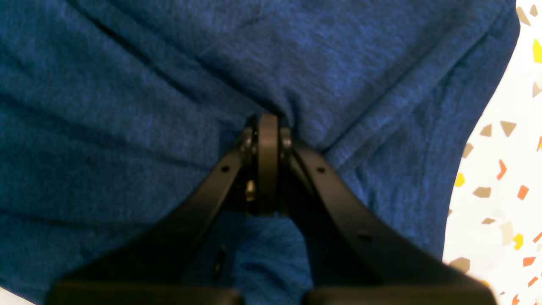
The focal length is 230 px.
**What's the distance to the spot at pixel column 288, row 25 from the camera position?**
I'd estimate 3.9 in.

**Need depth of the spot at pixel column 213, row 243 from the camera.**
Estimated at 2.5 in.

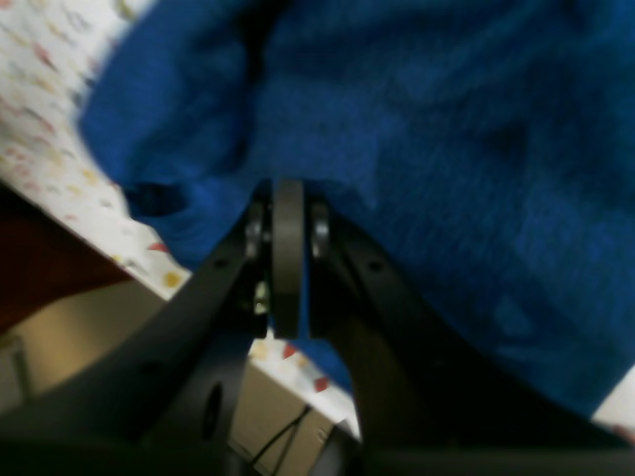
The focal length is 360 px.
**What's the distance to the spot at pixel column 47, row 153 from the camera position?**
I'd estimate 11.8 in.

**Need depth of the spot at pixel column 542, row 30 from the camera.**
Estimated at 4.5 in.

